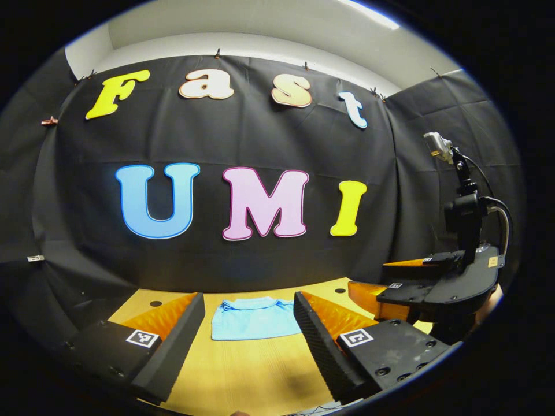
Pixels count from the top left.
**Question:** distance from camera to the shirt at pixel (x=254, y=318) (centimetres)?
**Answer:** 54.0 cm

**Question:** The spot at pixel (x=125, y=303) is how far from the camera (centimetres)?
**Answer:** 45.5 cm

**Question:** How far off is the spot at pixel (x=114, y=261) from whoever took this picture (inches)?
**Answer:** 20.0 in

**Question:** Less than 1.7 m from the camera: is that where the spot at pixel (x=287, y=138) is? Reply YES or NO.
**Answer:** YES

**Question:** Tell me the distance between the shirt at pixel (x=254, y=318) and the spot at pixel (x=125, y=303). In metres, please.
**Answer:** 0.537 m

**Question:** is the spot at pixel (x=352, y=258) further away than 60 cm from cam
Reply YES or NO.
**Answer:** YES

